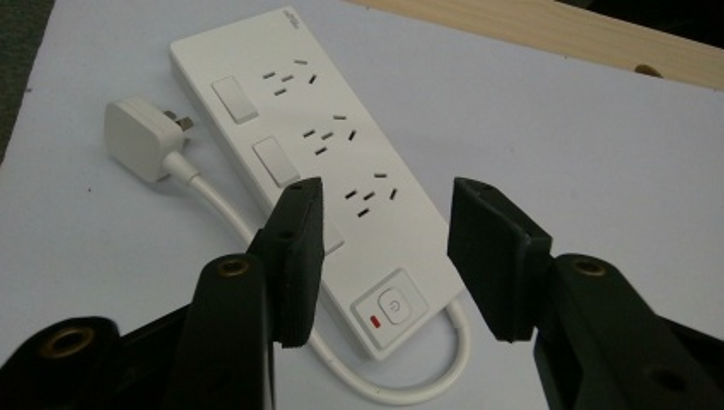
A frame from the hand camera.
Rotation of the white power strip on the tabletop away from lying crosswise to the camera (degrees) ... 54
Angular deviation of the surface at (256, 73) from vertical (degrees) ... 89
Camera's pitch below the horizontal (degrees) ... 65
